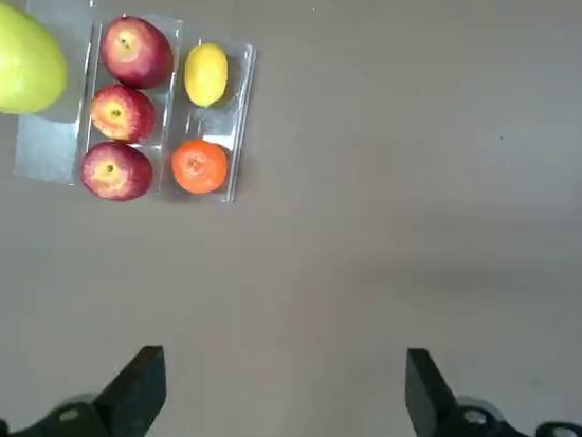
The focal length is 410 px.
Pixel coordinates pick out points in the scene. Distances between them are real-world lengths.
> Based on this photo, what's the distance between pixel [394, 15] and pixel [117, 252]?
I'd say 22.1 inches.
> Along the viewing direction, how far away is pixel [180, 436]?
About 27.6 inches from the camera.
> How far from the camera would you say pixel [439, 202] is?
Close to 24.5 inches.
